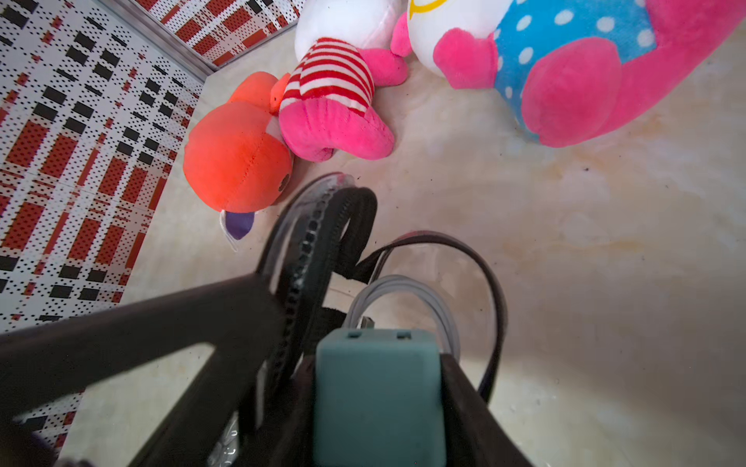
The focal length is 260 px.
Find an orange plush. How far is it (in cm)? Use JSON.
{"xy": [237, 162], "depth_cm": 24.2}
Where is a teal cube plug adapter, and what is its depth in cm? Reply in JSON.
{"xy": [375, 388], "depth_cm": 7.4}
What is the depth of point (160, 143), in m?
0.564
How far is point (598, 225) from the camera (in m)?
0.160
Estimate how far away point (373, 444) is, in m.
0.072
